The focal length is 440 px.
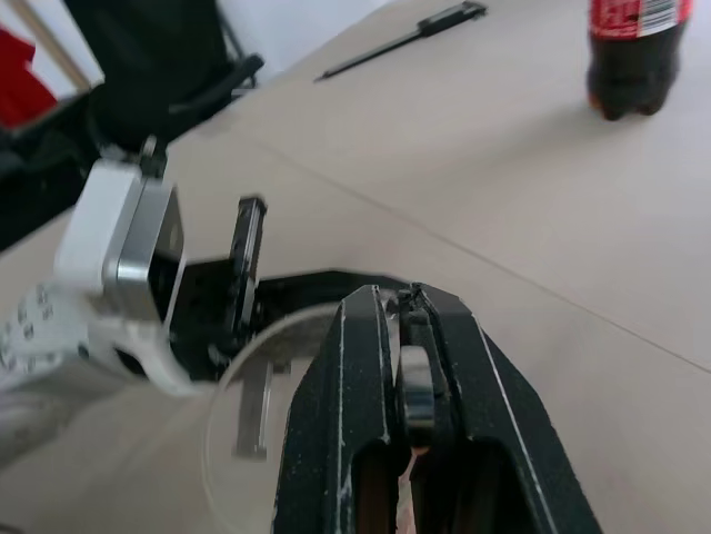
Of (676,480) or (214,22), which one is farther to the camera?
(214,22)

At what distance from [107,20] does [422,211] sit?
99.9 centimetres

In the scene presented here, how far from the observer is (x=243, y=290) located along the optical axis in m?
0.18

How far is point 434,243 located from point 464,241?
2.0 centimetres

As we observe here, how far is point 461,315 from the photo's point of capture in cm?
7.6

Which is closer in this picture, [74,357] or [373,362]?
[373,362]

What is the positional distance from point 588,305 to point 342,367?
8.31 inches

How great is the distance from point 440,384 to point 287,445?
23 millimetres

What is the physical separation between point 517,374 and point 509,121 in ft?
1.13

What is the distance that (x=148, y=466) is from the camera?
0.26 meters

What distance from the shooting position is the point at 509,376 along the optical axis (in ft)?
0.21

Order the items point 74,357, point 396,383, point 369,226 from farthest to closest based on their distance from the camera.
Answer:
1. point 369,226
2. point 74,357
3. point 396,383

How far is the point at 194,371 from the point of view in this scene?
18.7cm

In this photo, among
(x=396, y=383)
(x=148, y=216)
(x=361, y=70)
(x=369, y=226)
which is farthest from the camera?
(x=361, y=70)

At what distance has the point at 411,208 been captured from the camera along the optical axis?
1.094 ft

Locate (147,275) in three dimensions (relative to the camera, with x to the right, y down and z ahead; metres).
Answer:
(-0.065, 0.003, 0.140)

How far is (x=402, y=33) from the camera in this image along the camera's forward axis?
0.59 metres

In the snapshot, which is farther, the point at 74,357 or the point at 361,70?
the point at 361,70

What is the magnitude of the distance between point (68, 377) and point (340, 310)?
18.9cm

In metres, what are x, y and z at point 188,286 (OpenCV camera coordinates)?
(-0.069, 0.009, 0.186)

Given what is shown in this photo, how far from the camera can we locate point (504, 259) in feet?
0.89

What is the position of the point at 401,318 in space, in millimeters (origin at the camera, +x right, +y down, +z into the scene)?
(9, 9, 78)

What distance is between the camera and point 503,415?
0.196 ft
